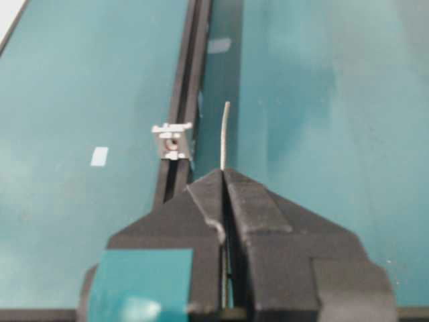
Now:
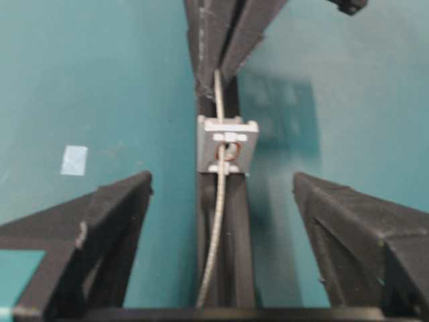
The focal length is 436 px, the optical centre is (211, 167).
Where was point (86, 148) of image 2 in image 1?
[107, 148]
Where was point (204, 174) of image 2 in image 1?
[163, 160]
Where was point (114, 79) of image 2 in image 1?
[131, 101]
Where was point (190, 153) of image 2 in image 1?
hidden
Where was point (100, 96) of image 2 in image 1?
[120, 113]
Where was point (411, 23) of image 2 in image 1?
[370, 39]
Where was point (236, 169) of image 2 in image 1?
[183, 156]
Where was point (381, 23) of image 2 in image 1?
[343, 42]
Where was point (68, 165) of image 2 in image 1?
[96, 159]
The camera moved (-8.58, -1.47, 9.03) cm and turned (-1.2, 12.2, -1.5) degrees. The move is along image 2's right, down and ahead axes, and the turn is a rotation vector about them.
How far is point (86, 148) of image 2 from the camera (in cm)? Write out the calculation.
In image 1: (107, 148)
Lens distortion: small
Without the rotation = (107, 148) rotated by (1.2, -12.2, 1.5) degrees = (2, 133)
Parallax in x = 2 - 86 = -84 px
Pixels from centre = 2 - 211 = -209 px
Depth = (focal length · move right - pixels from centre · move ahead) / parallax = (436 · (-8.58) - (-209) · 9.03) / (-84) = (-3740.88 - (-1887.27)) / (-84) = -1853.61 / (-84) = 22.1 cm
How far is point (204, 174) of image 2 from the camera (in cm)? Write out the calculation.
In image 1: (163, 160)
Lens distortion: small
Without the rotation = (163, 160) rotated by (1.2, -12.2, 1.5) degrees = (66, 148)
Parallax in x = 66 - 204 = -138 px
Pixels from centre = 66 - 211 = -145 px
Depth = (focal length · move right - pixels from centre · move ahead) / parallax = (436 · (-8.58) - (-145) · 9.03) / (-138) = (-3740.88 - (-1309.35)) / (-138) = -2431.53 / (-138) = 17.6 cm
